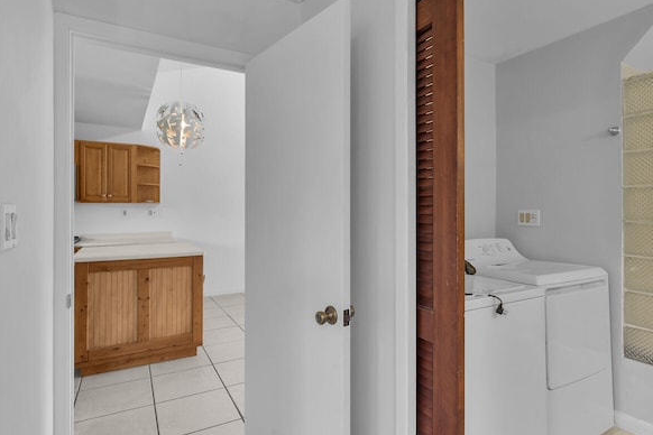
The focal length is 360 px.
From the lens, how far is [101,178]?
477cm

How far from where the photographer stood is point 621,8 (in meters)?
1.98

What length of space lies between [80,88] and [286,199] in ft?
9.81

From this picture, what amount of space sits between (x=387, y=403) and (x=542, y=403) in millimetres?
861

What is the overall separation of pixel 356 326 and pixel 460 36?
1.12 m

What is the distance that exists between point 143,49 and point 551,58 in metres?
2.51

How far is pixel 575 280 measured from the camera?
6.18ft

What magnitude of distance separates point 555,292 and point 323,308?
1240 millimetres

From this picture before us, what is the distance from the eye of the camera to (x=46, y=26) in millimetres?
1316

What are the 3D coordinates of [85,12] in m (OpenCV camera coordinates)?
(-1.05, -0.89, 1.60)

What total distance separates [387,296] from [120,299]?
2.78 metres

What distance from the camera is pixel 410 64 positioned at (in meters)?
1.23

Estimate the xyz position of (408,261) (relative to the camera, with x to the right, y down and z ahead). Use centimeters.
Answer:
(28, 15, 124)

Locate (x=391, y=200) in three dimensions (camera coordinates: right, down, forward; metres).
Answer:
(0.24, -0.06, 1.31)

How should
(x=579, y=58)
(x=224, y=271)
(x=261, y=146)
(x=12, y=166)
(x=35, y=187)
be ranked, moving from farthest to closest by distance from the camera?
(x=224, y=271)
(x=579, y=58)
(x=261, y=146)
(x=35, y=187)
(x=12, y=166)

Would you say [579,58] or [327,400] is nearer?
[327,400]

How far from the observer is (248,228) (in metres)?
1.89

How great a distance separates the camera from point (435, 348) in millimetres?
1198

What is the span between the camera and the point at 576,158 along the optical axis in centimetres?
229

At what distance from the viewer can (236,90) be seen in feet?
19.5

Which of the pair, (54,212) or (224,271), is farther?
(224,271)

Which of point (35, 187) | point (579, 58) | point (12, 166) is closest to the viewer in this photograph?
point (12, 166)

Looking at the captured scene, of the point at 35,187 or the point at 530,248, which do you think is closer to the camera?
the point at 35,187
